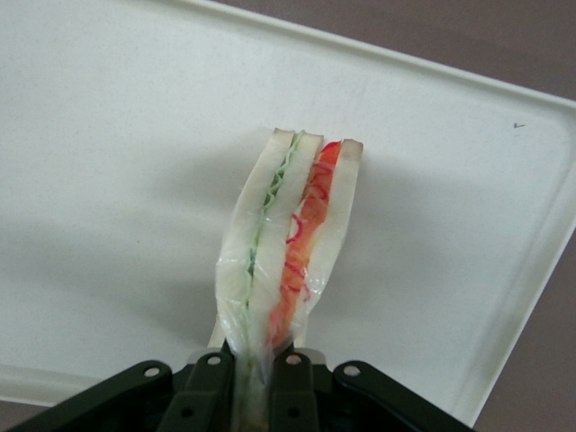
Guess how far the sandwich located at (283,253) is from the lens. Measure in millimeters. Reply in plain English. 138 millimetres.
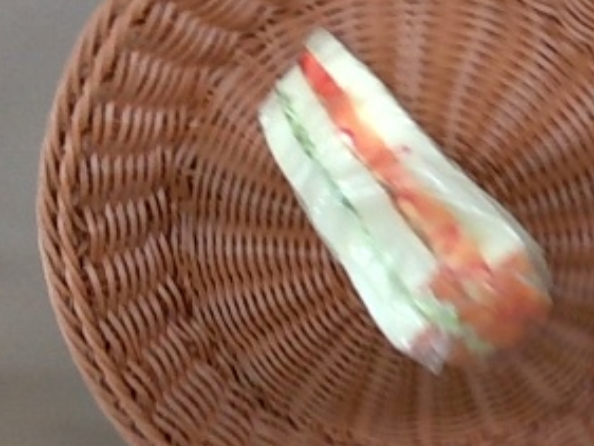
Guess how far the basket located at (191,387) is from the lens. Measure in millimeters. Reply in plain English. 386 millimetres.
